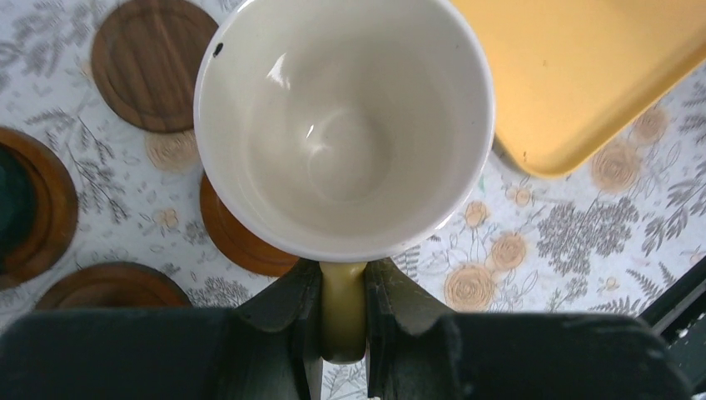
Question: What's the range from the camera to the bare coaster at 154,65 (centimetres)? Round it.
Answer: About 23 centimetres

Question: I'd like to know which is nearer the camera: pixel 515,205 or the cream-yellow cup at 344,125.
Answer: The cream-yellow cup at 344,125

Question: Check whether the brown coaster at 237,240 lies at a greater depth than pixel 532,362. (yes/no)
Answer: Yes

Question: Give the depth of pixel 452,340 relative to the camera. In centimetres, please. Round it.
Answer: About 3 centimetres

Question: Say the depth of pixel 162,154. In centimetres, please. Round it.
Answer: About 24 centimetres

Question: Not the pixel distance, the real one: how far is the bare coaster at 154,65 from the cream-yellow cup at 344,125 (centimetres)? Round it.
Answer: About 17 centimetres

